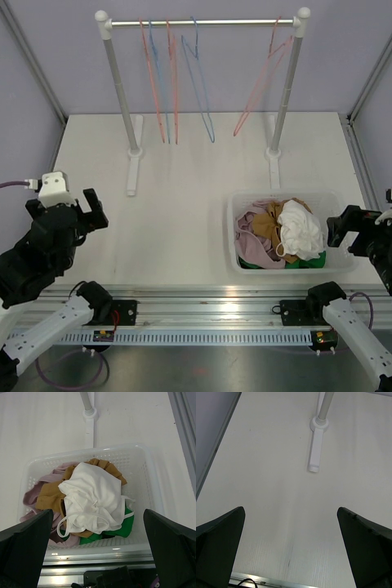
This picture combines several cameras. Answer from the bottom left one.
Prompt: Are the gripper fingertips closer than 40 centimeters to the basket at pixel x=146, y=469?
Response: yep

